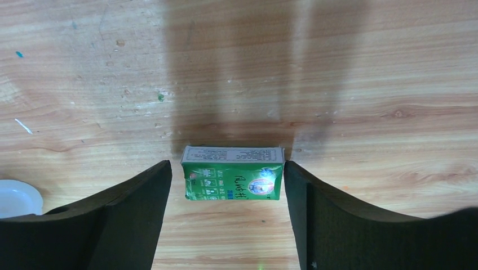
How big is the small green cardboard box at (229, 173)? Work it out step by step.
Physical size ≈ 5.4 cm
Edge pixels: (184, 173), (282, 173)
Size in the image = 282 - 184 = 98 px
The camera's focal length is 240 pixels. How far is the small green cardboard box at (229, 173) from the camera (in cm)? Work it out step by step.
Depth = focal length × physical size / size in the image = 240 × 5.4 / 98 = 13.2 cm
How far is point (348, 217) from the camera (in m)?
0.064
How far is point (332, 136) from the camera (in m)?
0.137
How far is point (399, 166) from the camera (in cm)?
14.9
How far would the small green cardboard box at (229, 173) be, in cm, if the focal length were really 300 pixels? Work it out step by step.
Depth = focal length × physical size / size in the image = 300 × 5.4 / 98 = 16.5 cm
